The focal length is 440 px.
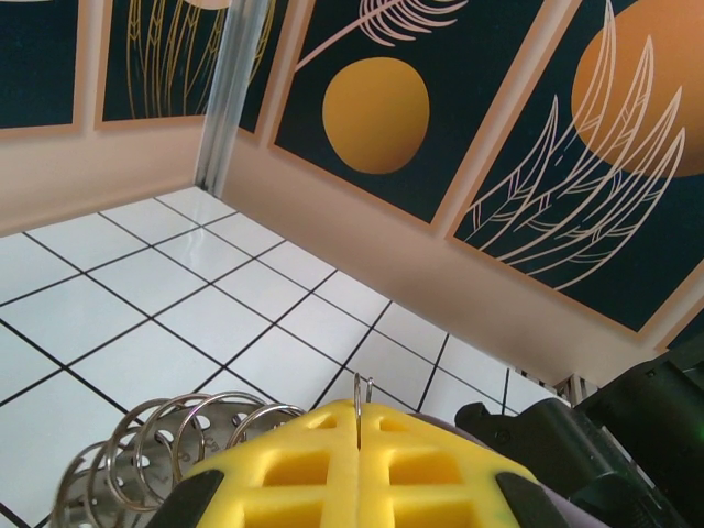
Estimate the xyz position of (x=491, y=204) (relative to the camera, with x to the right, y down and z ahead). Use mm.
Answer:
(217, -96, 667)

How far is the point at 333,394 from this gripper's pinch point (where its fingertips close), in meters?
0.399

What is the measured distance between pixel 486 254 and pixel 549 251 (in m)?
0.092

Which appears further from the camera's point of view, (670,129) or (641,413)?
(670,129)

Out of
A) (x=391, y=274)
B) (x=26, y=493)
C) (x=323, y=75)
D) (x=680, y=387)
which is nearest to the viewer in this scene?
(x=680, y=387)

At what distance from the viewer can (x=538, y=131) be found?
0.608m

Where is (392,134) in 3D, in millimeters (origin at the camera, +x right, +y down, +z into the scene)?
(67, -208, 686)

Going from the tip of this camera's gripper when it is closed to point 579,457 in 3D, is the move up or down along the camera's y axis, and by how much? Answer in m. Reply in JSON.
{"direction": "down", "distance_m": 0.037}

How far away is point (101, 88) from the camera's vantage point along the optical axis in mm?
547

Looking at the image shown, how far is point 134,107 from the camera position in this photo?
0.610m

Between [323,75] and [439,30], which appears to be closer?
[439,30]

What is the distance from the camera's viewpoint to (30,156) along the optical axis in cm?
50.6

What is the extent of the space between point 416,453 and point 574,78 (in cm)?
64.0

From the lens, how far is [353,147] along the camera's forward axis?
2.356ft

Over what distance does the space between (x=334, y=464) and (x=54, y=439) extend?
1.193 ft

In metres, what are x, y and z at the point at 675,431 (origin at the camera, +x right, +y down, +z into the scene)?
(0.156, 0.079, 0.206)

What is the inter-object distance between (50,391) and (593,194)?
67.6 centimetres

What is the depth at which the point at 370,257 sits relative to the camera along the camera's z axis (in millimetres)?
770

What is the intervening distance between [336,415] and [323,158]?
694 mm

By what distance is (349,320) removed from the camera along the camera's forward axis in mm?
601

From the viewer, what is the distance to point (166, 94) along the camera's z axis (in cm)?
64.9

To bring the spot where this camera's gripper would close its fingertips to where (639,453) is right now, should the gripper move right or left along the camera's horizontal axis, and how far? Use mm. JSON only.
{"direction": "right", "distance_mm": 142}

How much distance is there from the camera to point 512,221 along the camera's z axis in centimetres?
66.3

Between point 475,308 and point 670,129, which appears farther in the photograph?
point 475,308

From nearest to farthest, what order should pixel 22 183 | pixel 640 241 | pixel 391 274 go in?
pixel 22 183, pixel 640 241, pixel 391 274

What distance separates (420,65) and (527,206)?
26.1 centimetres

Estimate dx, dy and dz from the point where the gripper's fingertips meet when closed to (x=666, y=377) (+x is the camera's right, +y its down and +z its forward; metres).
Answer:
(0.159, 0.022, 0.125)
